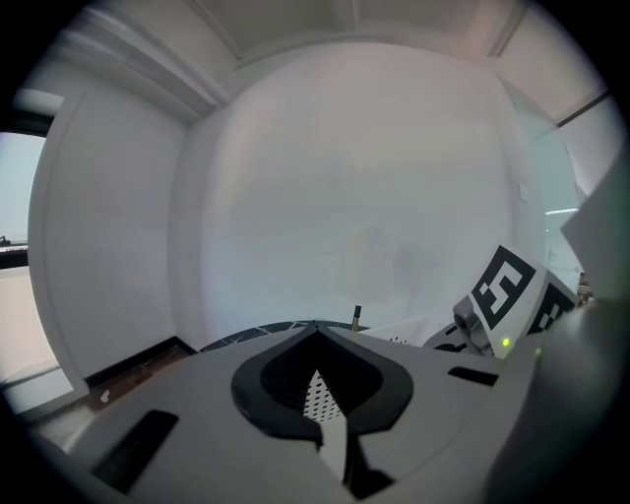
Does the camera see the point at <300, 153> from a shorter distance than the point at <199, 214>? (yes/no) yes
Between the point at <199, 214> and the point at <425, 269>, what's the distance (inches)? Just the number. 49.8
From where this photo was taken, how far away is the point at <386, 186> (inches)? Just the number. 21.2
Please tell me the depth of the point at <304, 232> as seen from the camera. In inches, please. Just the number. 25.0
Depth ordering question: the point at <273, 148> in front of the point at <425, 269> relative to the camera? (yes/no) no
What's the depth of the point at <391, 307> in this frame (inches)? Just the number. 22.2
